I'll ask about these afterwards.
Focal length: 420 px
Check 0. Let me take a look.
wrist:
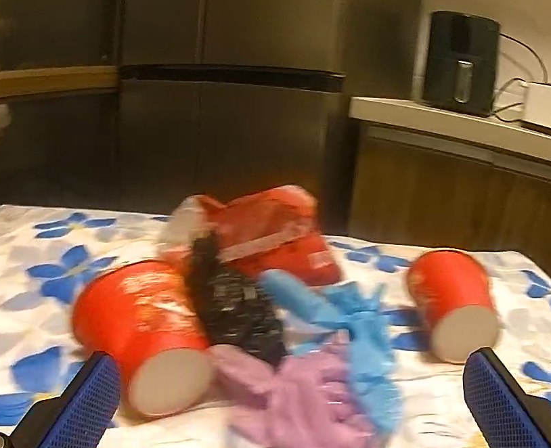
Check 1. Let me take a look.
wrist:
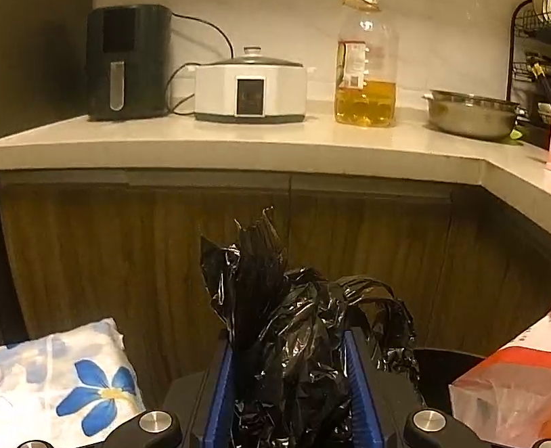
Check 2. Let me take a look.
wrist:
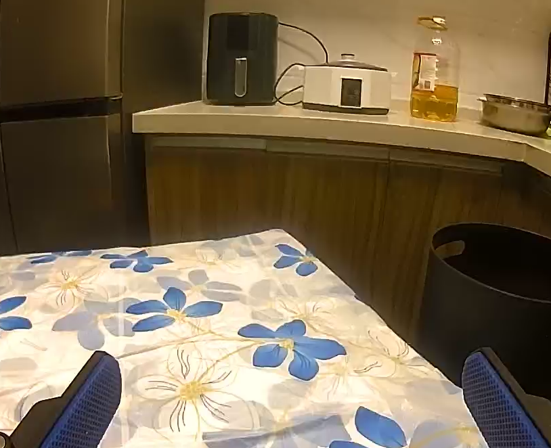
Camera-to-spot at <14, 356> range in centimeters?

About 32.6 cm

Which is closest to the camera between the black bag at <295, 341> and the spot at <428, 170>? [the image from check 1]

The black bag at <295, 341>

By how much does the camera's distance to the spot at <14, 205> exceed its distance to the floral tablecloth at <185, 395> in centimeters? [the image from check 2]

About 68.6 cm

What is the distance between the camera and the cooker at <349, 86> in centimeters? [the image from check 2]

About 112.8 cm

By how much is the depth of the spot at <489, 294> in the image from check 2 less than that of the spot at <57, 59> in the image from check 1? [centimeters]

59.7 cm

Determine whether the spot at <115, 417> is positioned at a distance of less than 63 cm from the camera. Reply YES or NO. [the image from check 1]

YES

